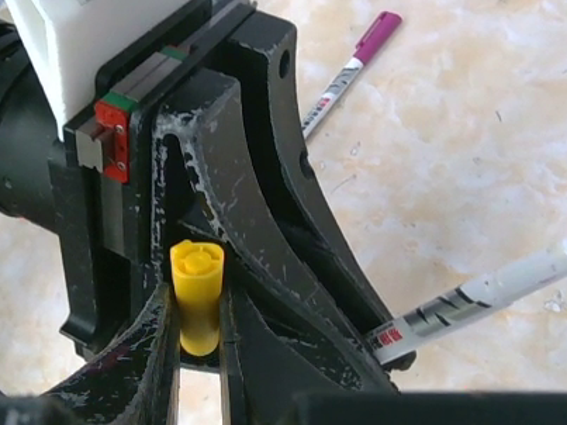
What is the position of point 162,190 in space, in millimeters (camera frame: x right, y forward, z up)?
(-28, 125, 5)

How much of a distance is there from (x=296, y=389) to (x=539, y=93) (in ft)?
1.08

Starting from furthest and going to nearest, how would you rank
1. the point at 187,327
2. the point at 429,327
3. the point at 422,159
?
the point at 422,159 → the point at 429,327 → the point at 187,327

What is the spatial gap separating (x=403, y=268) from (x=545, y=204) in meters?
0.09

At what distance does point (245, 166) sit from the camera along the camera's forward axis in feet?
0.45

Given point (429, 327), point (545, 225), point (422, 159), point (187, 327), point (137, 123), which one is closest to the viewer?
point (137, 123)

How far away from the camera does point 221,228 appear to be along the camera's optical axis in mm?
130

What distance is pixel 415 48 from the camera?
39.7cm

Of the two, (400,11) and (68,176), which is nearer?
(68,176)

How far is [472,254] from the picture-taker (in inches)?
13.47

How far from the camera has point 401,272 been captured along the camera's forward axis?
1.165ft

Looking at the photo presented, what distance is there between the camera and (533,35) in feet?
1.20

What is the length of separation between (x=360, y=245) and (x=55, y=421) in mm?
342

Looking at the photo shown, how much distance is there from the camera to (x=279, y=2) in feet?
1.51

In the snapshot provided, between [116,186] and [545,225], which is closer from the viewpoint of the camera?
[116,186]

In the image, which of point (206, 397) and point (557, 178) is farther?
point (206, 397)

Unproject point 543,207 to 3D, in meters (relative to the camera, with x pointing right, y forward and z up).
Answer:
(0.149, 0.335, 0.003)

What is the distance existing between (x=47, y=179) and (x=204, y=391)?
27.5 centimetres

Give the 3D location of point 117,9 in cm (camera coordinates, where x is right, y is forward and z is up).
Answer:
(-3.5, 11.4, 4.3)

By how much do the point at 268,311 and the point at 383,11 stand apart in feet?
1.02

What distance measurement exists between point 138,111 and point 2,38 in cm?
7.8

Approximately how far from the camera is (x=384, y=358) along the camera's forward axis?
0.17 metres

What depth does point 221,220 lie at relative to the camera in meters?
0.13
